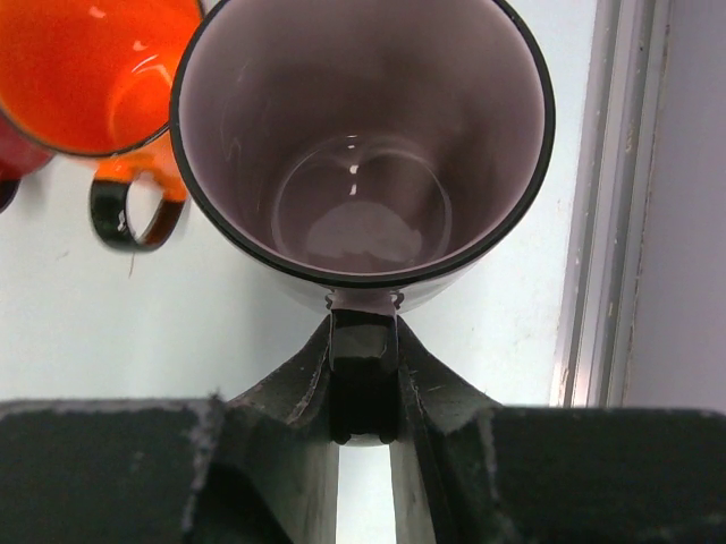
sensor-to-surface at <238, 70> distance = 11.6 cm
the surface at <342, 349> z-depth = 10.1 cm
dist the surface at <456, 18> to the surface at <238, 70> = 5.8 cm
